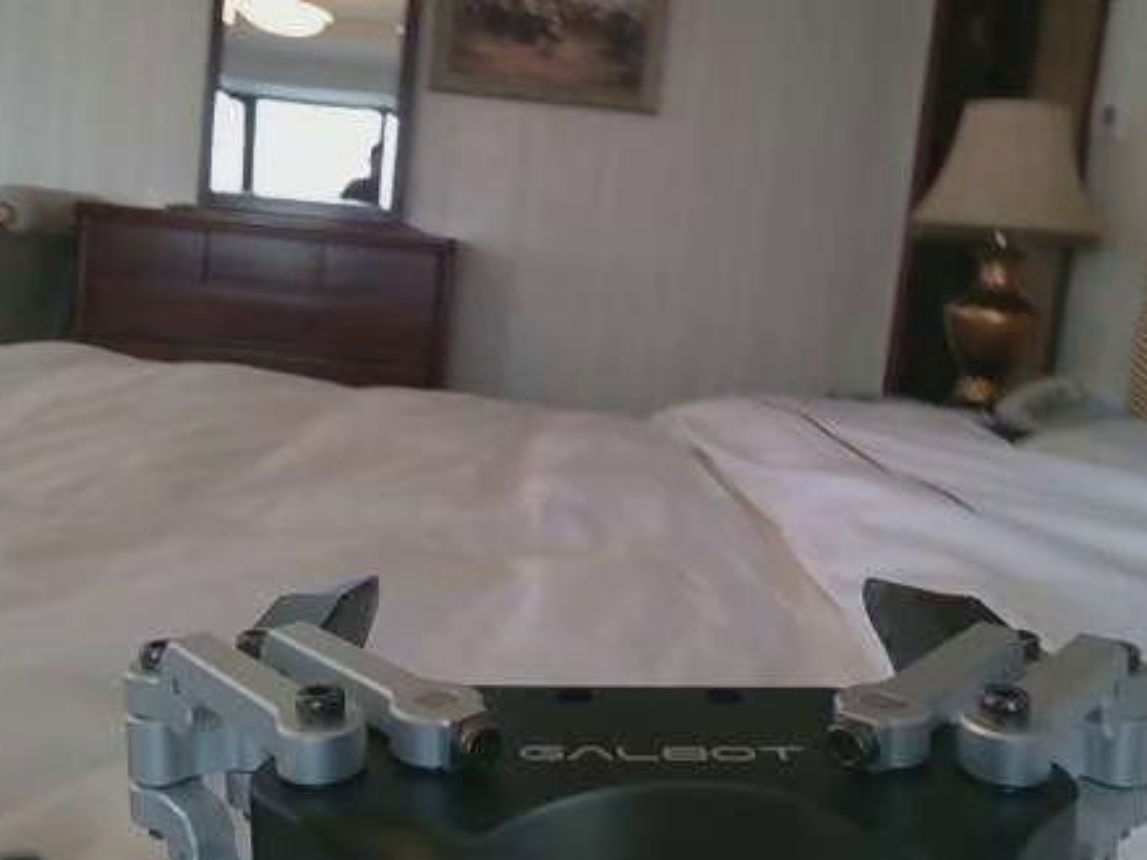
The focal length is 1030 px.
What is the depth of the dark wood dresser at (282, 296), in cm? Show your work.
Real span ≈ 114.1 cm
Endpoints: (79, 280), (449, 310)
Span in pixels = √((449 − 79)² + (310 − 280)²) = 371 px
Distance from the camera = focal length × real span ÷ span in pixels = 1030 × 114.1 ÷ 371 = 316.8 cm
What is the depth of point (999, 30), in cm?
345.9
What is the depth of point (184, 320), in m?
3.163
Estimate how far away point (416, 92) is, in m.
3.571
